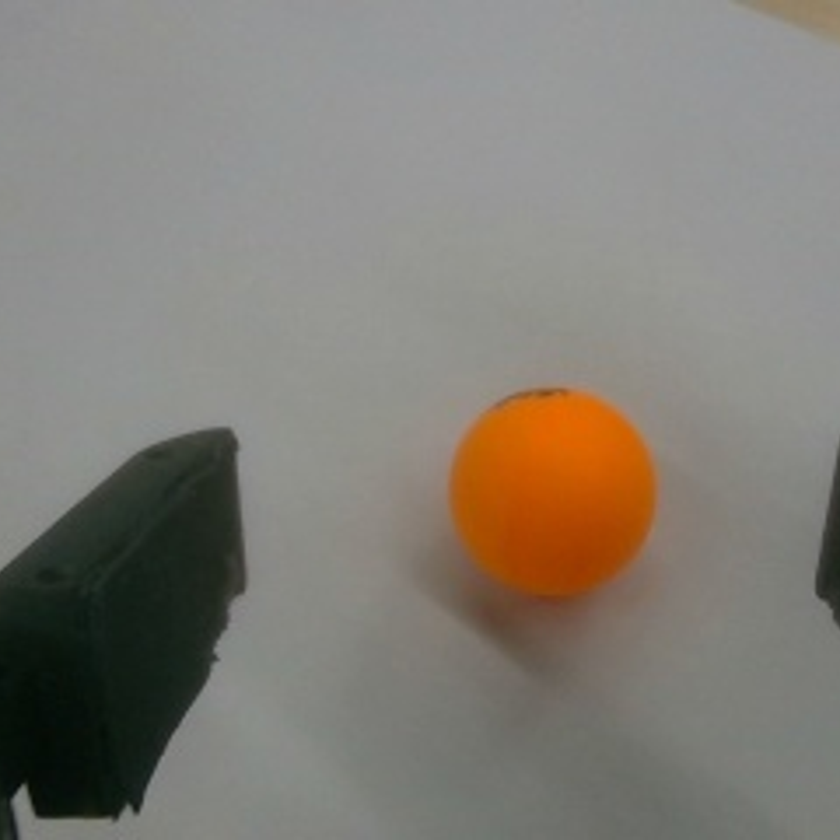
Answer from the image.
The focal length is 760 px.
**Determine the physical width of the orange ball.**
0.037 metres.

